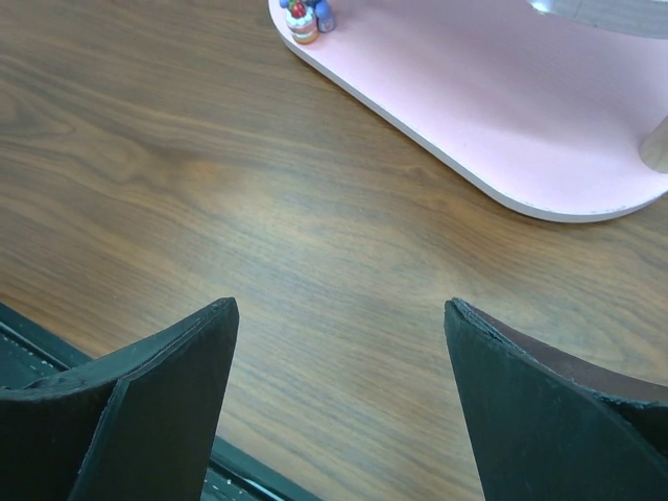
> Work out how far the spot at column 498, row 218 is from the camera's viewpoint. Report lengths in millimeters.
311 mm
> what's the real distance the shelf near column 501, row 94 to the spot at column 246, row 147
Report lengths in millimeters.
220 mm
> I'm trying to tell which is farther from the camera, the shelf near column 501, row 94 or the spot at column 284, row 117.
The spot at column 284, row 117
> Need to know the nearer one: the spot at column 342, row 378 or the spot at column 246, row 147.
The spot at column 342, row 378
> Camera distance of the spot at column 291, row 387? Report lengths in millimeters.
307 mm
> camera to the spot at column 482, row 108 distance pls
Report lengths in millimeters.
308 mm
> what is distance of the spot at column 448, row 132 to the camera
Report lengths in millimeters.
309 mm
